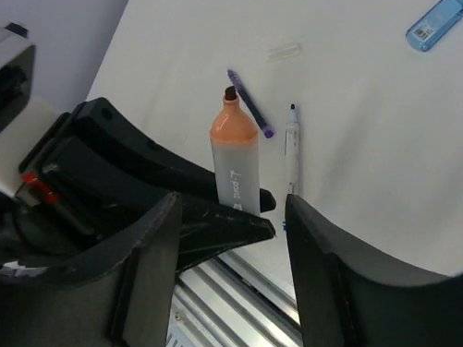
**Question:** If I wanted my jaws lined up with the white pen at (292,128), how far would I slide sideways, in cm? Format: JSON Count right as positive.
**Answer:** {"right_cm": 6.2}

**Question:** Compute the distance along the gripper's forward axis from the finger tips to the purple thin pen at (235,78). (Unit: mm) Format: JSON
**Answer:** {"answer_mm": 290}

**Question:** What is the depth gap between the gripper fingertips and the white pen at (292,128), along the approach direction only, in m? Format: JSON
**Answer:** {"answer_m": 0.194}

